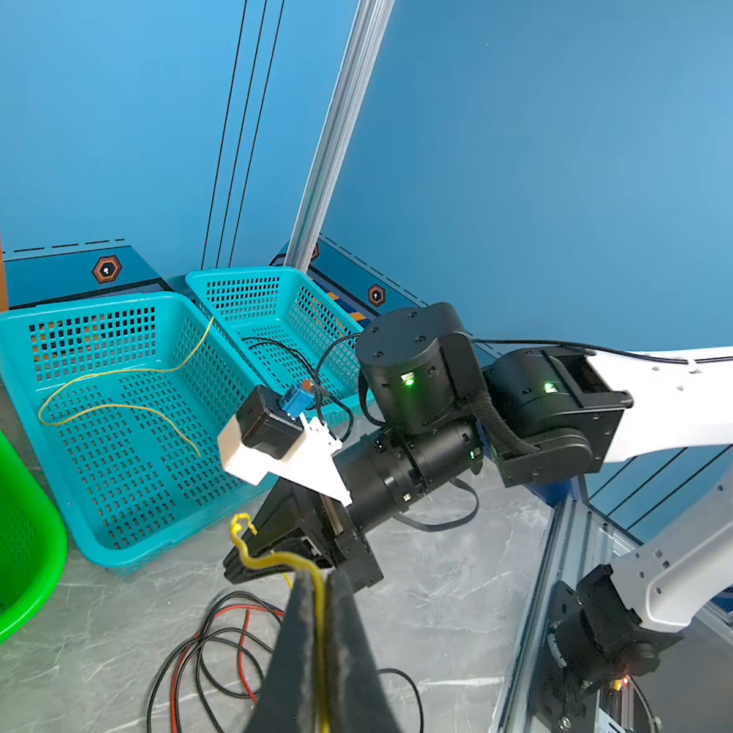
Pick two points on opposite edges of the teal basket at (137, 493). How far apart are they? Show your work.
Actual size ≈ 25.8 cm
Edge pixels: (36, 454), (245, 362)
Size in the image = √((245 − 36)² + (454 − 362)²) = 228 px
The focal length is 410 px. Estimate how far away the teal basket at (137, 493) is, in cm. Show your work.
Distance from the camera = focal length × actual size / size in the image = 410 × 25.8 / 228 = 46.4 cm
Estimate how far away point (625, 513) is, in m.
0.727
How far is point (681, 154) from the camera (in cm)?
55.3
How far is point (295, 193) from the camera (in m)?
0.873
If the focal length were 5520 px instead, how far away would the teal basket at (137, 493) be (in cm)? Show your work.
Distance from the camera = focal length × actual size / size in the image = 5520 × 25.8 / 228 = 624.6 cm
